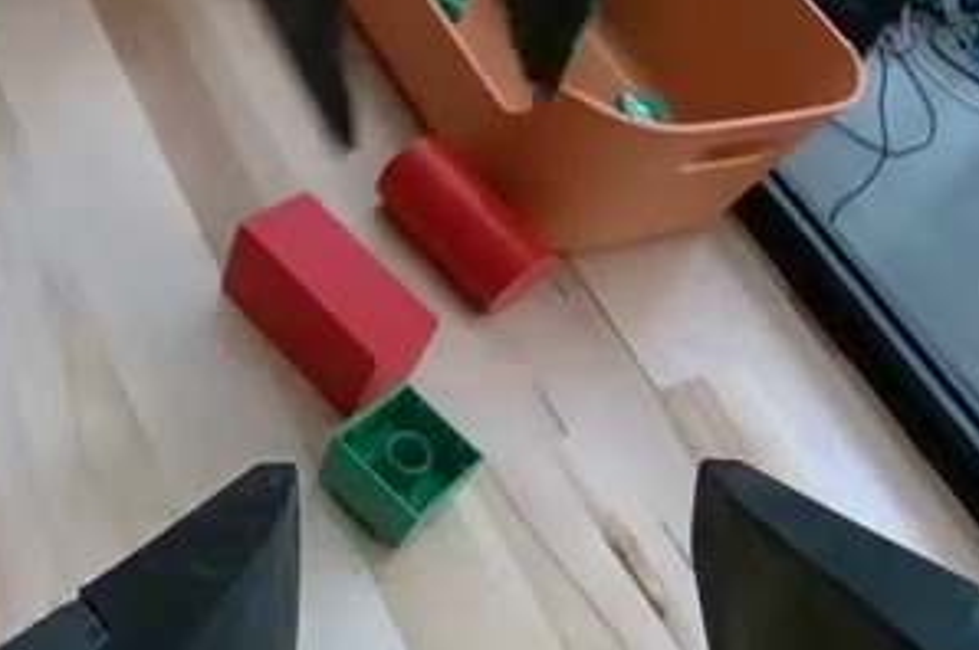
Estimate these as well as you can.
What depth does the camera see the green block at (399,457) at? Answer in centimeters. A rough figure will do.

The camera is 30 centimeters from the green block at (399,457).

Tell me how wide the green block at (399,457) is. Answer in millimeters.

Roughly 36 millimeters.

